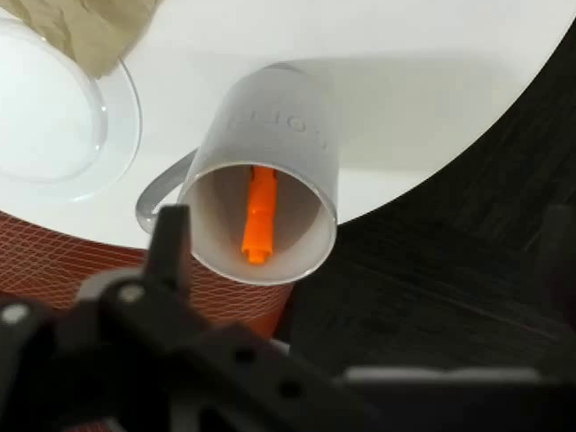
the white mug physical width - 0.123 metres
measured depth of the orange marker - 0.383 metres
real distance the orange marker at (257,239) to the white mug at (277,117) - 0.073 metres
